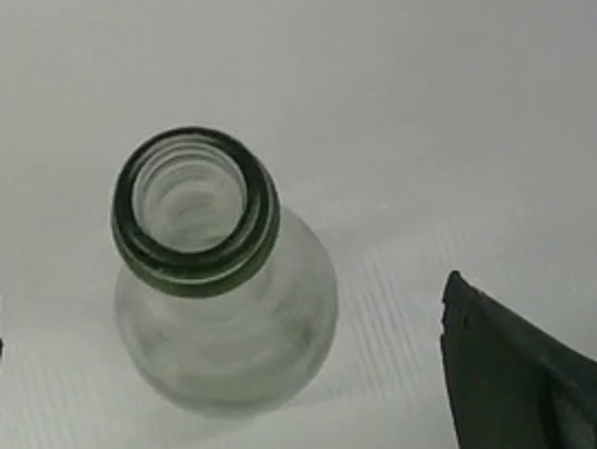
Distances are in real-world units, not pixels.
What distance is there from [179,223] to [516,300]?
0.33 metres

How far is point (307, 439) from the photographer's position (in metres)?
0.44

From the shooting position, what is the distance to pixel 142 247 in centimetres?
15.7

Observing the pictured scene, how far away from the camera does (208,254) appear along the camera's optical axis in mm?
158

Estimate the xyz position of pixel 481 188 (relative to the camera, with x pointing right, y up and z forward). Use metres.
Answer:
(0.098, 0.020, 0.470)

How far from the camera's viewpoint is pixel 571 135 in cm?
47.9

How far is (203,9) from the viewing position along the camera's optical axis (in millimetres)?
488

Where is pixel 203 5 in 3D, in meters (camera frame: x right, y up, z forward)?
(-0.054, 0.125, 0.488)

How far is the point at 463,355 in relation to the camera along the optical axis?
0.458ft

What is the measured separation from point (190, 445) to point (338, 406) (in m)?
0.08

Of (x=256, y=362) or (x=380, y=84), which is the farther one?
(x=380, y=84)

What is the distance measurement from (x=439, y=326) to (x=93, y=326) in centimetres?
17.9

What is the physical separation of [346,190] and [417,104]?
63 millimetres

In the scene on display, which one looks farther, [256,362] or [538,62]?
[538,62]

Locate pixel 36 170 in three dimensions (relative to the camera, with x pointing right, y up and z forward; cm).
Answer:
(-14.3, 2.9, 46.4)

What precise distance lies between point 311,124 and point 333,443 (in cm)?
16.9

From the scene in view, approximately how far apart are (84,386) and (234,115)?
6.48 inches

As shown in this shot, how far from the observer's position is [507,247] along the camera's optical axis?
464mm

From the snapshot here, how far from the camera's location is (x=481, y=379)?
12.9 cm

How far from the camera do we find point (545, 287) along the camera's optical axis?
0.46m
